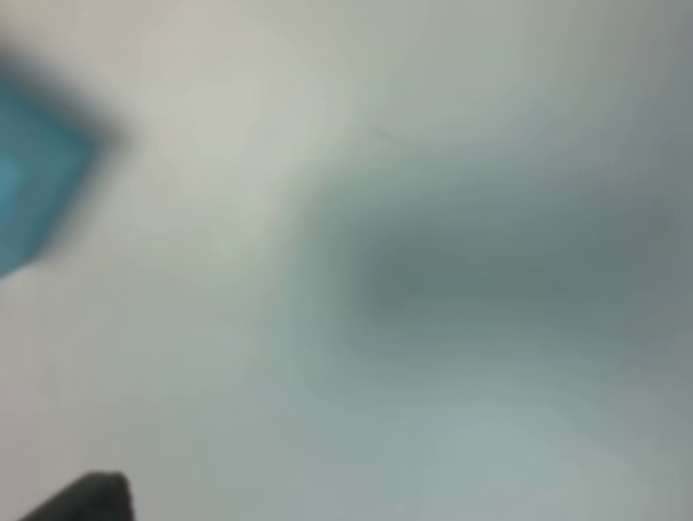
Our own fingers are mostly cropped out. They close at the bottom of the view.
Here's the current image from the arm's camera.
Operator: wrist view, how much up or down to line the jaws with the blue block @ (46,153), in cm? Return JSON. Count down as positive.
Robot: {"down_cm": -3.6}
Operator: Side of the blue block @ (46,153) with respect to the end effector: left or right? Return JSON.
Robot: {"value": "left"}
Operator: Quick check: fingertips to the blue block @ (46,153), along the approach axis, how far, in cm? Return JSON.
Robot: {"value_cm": 8.7}
